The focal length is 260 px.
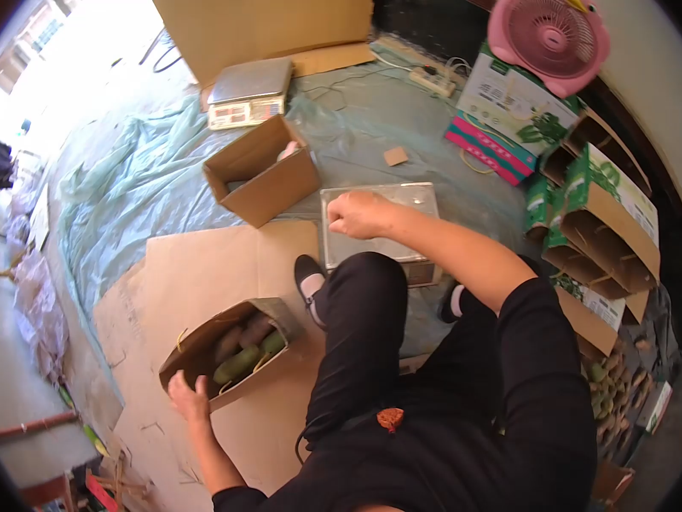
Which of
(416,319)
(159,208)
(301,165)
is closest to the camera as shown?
(301,165)

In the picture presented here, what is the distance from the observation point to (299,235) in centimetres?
81.4

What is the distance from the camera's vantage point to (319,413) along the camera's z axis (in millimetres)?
415

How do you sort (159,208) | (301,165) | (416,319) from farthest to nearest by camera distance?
(159,208)
(416,319)
(301,165)

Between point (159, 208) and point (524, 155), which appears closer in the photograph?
point (524, 155)

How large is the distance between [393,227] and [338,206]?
9.7 cm

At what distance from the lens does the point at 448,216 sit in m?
0.823

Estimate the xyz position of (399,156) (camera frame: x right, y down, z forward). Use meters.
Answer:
(0.199, -0.340, 0.830)

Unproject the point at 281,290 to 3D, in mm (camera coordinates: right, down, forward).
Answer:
(-185, 107, 795)

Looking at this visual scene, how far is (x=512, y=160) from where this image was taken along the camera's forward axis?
723 mm

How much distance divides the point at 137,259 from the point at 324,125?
0.919 metres

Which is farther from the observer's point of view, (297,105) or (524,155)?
(297,105)

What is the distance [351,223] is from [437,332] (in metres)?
0.560

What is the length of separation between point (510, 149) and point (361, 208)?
0.740 metres

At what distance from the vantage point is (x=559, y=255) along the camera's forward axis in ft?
1.879

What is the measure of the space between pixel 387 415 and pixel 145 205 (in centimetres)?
117.0

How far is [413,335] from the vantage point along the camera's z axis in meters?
0.769

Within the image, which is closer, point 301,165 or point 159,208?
point 301,165

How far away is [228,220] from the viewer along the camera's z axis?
85.7cm

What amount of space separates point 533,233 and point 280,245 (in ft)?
2.831

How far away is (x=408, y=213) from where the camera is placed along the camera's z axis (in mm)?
314

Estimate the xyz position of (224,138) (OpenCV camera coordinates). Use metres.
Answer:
(-0.465, -0.464, 0.889)

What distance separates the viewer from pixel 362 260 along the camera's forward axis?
39.8 centimetres
